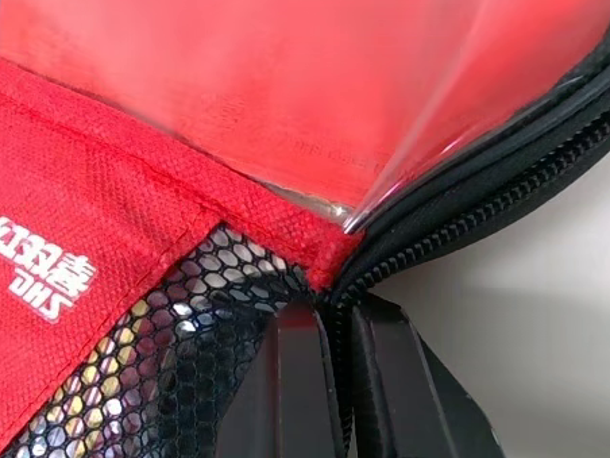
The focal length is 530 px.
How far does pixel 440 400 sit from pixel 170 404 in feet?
0.182

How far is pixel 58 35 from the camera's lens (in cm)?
12.9

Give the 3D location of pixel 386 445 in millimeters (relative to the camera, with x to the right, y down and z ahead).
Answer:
(9, 25, 61)

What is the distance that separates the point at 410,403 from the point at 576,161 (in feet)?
0.152

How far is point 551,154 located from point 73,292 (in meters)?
0.091

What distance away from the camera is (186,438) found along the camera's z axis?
0.098 metres

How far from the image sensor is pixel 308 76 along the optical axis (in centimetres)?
10.9

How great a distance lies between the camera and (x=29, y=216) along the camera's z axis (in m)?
0.120

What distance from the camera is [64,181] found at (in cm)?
12.0

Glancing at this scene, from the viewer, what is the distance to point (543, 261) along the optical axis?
10.4 centimetres

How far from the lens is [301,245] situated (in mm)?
96

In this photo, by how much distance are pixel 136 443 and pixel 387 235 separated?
0.205 feet

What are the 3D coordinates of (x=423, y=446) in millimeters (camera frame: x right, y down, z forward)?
(14, 25, 60)

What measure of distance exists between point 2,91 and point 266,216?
86mm

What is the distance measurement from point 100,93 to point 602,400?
0.394 feet

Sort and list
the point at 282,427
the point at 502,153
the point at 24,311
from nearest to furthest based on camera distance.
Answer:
the point at 282,427, the point at 502,153, the point at 24,311

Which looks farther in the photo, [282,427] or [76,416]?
[76,416]

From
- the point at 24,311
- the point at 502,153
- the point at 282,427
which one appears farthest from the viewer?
the point at 24,311

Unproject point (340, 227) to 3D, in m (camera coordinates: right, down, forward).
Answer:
(0.006, 0.000, 0.094)

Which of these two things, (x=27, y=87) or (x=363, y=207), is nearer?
(x=363, y=207)

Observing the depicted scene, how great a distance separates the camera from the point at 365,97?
0.104m

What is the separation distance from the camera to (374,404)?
66 millimetres

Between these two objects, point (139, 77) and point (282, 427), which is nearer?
point (282, 427)
